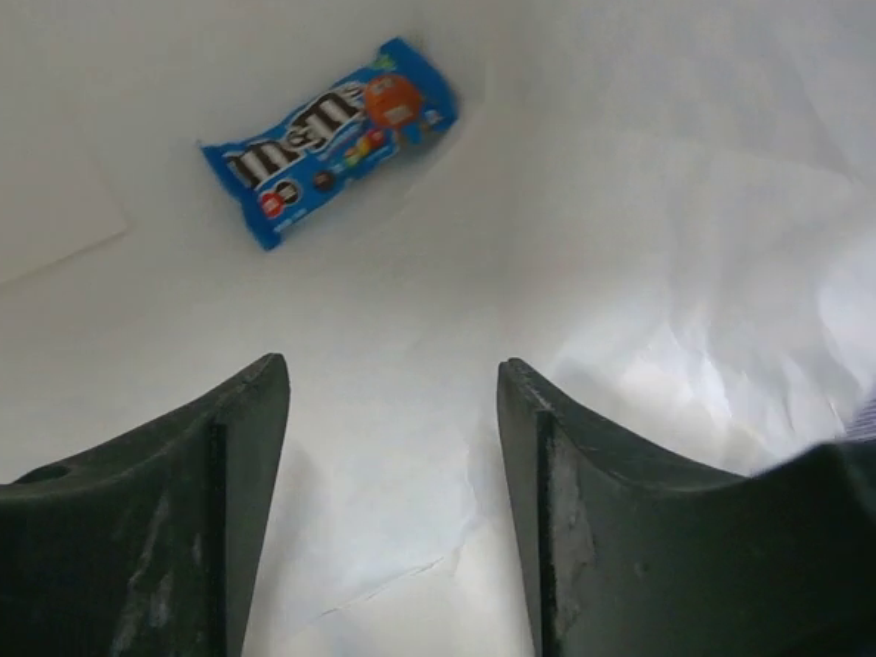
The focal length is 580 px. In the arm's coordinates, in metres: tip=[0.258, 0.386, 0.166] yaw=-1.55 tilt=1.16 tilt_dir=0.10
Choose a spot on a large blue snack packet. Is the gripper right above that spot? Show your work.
Large blue snack packet: at (419, 102)
Where the gripper would land: (467, 413)
Gap right in the picture ≈ -0.022 m
Gap up in the picture ≈ 0.178 m
Picture right, in the arm's axes = (cos(yaw), sin(yaw)) = (cos(-1.55), sin(-1.55)) = (0.021, -1.000)
Picture up, in the arm's axes = (-sin(yaw), cos(yaw)) = (1.000, 0.021)
Move = gap right * picture right + gap up * picture up = -0.022 * (0.021, -1.000) + 0.178 * (1.000, 0.021) = (0.178, 0.026) m
Goal = tip + move = (0.258, 0.386) + (0.178, 0.026) = (0.436, 0.412) m
Length of the move = sqrt(0.178^2 + 0.026^2) = 0.180 m
Lined up (within 0.02 m)? 0.180 >= 0.02, so no
